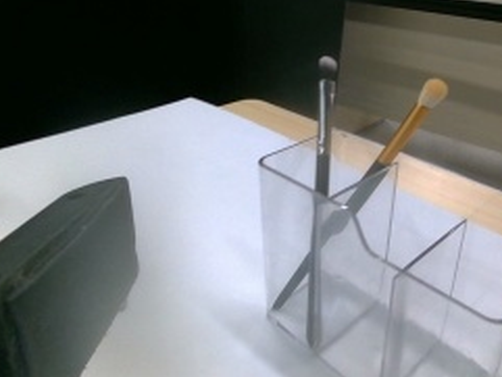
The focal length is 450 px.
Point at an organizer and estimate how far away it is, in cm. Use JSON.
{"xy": [405, 290], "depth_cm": 17.2}
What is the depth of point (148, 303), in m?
0.270
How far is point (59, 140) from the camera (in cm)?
47.7
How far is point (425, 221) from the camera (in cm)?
22.6
